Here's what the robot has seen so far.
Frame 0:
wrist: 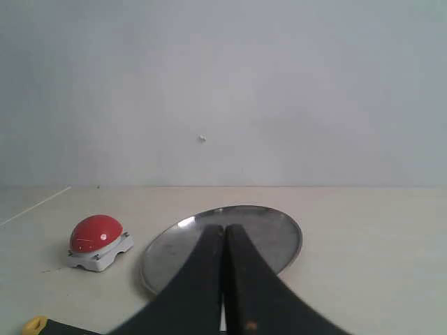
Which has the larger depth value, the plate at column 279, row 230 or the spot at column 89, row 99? The spot at column 89, row 99 is further.
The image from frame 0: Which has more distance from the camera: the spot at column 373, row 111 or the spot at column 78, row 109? Farther: the spot at column 78, row 109
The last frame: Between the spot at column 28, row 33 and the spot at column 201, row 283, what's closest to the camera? That would be the spot at column 201, row 283.
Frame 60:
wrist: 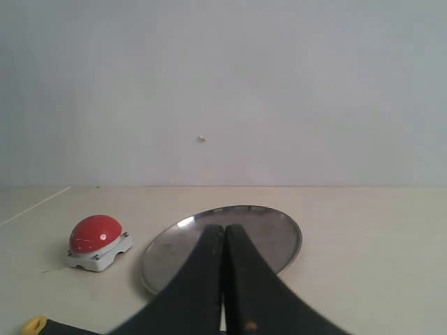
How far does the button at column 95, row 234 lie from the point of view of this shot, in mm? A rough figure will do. That's 588 mm.
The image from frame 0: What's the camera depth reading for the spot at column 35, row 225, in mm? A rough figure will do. Its depth is about 835 mm.
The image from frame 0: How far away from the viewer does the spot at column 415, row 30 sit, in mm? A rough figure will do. 544 mm from the camera.
